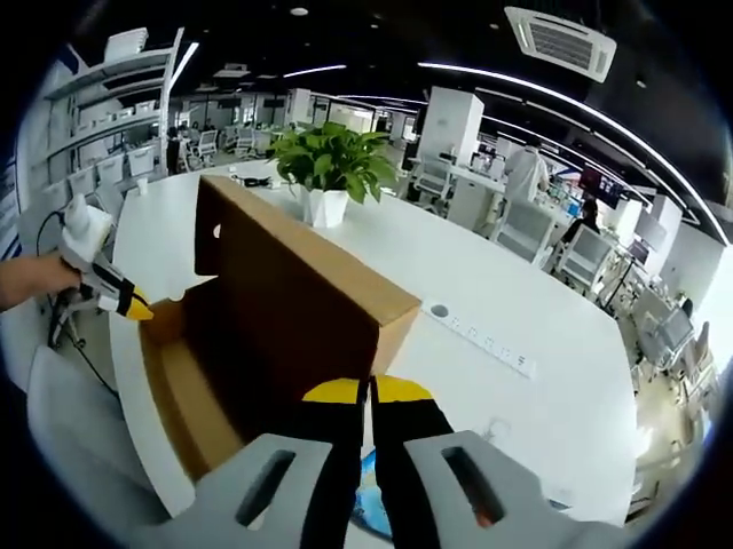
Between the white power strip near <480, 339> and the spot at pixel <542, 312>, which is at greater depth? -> The spot at pixel <542, 312>
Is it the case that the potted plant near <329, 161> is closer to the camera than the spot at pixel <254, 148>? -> Yes
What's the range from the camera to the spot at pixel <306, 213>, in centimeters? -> 71.3 centimeters
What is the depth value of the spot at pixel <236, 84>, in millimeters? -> 4397 millimeters
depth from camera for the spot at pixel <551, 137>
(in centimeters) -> 401.2 centimeters
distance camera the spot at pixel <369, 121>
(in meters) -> 5.721 meters
